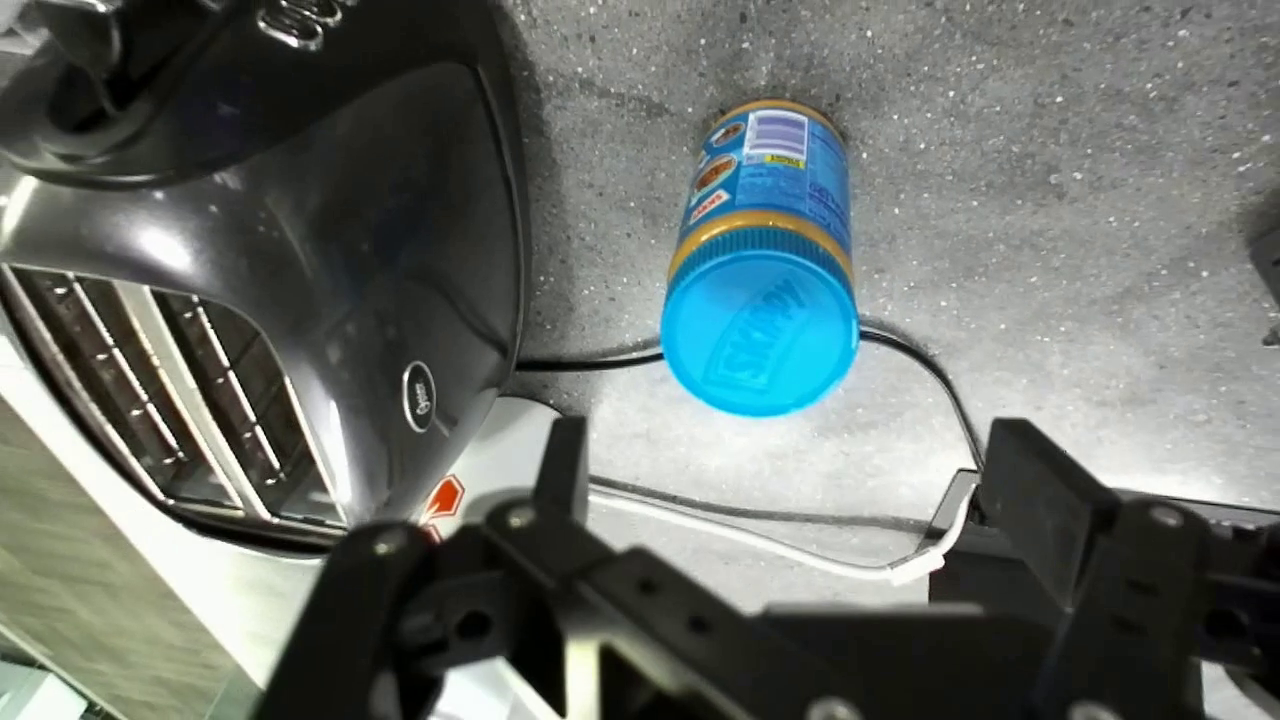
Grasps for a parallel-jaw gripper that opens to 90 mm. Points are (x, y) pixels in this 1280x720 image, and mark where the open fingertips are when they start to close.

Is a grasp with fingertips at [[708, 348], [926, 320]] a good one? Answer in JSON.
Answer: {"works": false, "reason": "finger_hits_object"}

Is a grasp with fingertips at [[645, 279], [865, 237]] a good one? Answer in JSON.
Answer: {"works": true}

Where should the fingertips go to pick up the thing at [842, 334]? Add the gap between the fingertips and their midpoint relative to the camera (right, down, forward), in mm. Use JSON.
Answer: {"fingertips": [[645, 289], [877, 300]], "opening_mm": 90, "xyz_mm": [44, -27, 288]}

